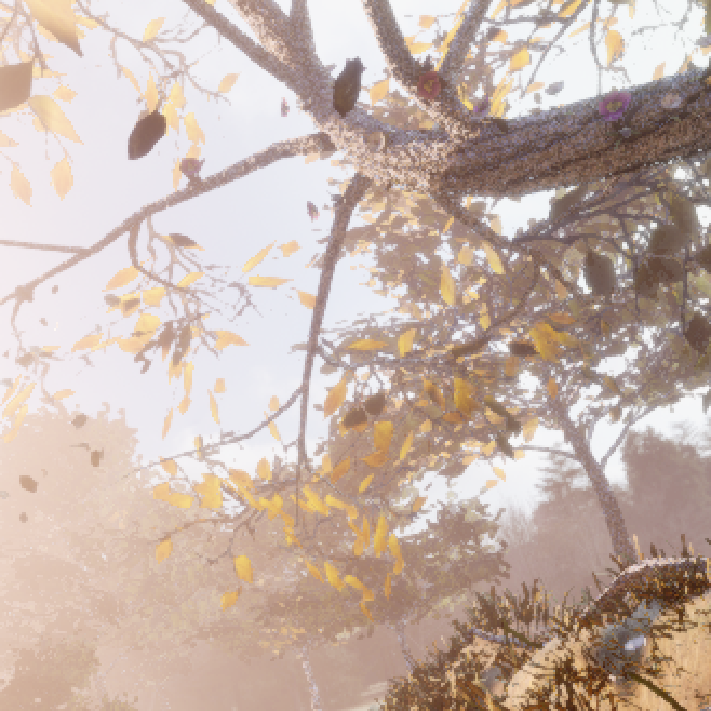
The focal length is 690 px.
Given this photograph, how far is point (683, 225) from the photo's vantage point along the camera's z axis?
13.0 metres

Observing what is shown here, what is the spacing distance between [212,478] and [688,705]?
1226 centimetres

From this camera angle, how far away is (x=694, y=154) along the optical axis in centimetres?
845

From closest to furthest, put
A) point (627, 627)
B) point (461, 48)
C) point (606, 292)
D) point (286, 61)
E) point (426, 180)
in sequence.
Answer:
point (627, 627), point (426, 180), point (461, 48), point (286, 61), point (606, 292)

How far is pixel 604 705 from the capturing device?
6562 mm

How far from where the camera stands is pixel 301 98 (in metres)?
12.8

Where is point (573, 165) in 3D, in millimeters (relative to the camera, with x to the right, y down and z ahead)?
(2550, -2115, 8666)

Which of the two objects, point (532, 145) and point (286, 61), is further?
point (286, 61)

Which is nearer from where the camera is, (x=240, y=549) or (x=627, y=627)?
(x=627, y=627)

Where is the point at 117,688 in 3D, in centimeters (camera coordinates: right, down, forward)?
(-2326, 3257, 6248)

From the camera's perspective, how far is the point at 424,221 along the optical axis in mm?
37111

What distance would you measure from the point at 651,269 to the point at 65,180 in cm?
1226

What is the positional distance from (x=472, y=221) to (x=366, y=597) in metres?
10.1

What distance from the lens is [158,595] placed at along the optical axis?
41977 mm

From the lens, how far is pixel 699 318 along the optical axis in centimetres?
1518

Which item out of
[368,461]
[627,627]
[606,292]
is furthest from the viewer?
[368,461]

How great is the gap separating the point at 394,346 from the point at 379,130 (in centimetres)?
2091

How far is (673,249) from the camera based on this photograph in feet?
49.1

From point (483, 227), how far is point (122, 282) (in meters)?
7.89

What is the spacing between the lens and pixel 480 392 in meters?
28.1

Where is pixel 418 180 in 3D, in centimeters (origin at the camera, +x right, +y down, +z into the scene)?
(84, -225, 996)

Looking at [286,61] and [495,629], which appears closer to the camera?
[286,61]

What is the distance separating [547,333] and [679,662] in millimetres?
11750
